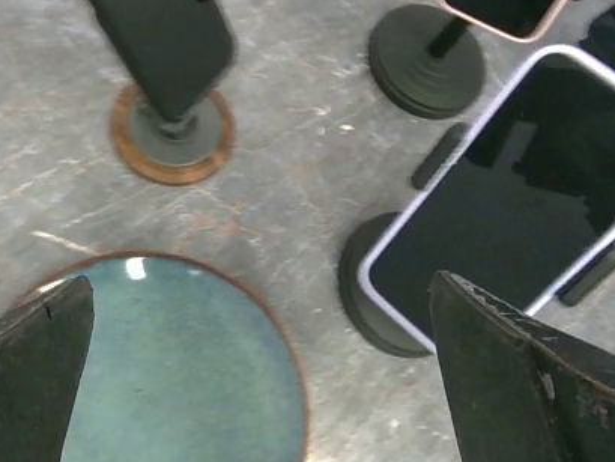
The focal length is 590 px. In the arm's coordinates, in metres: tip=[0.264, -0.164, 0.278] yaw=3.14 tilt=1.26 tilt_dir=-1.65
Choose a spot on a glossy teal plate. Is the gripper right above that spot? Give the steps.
Glossy teal plate: pixel (184, 456)
Spot straight below the gripper: (168, 383)
Error right in the image ≈ 0.012 m
Error up in the image ≈ -0.044 m
Image right, in the arm's axes = (cos(yaw), sin(yaw)) = (cos(3.14), sin(3.14)) = (-1.000, 0.002)
Image up, in the arm's axes = (-sin(yaw), cos(yaw)) = (-0.002, -1.000)
Move = error right · image right + error up · image up = 0.012 · (-1.000, 0.002) + (-0.044) · (-0.002, -1.000) = (-0.012, 0.044) m
New position = tip + move = (0.264, -0.164) + (-0.012, 0.044) = (0.252, -0.120) m
Distance to move = √((-0.012)² + 0.044²) = 0.046 m
Lined up (within 0.02 m)? 0.046 ≥ 0.02, so no
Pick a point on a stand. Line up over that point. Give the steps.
Stand: pixel (179, 152)
Spot straight below the gripper: (168, 383)
Error right in the image ≈ -0.001 m
Error up in the image ≈ 0.164 m
Image right, in the arm's axes = (cos(yaw), sin(yaw)) = (cos(3.14), sin(3.14)) = (-1.000, 0.002)
Image up, in the arm's axes = (-sin(yaw), cos(yaw)) = (-0.002, -1.000)
Move = error right · image right + error up · image up = -0.001 · (-1.000, 0.002) + 0.164 · (-0.002, -1.000) = (0.001, -0.164) m
New position = tip + move = (0.264, -0.164) + (0.001, -0.164) = (0.265, -0.328) m
Distance to move = √(0.001² + (-0.164)²) = 0.164 m
Already lined up (within 0.02 m)? 0.164 ≥ 0.02, so no
